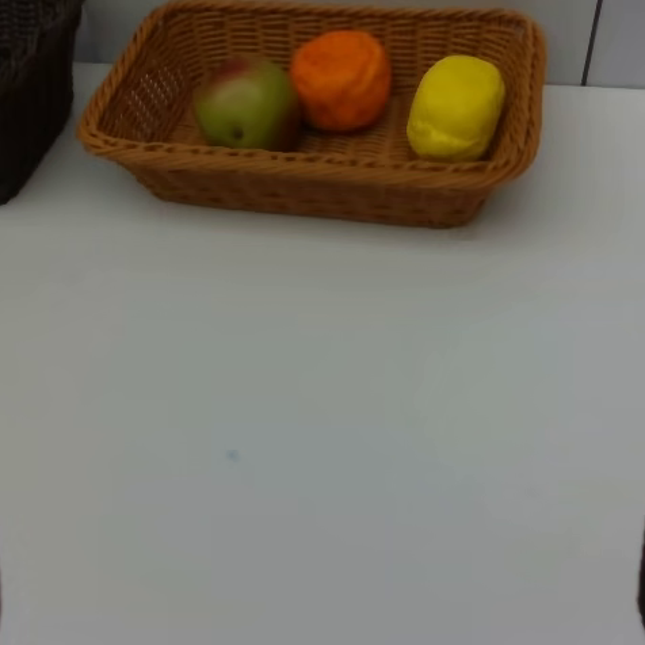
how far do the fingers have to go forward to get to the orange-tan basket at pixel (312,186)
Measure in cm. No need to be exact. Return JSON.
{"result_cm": 42}

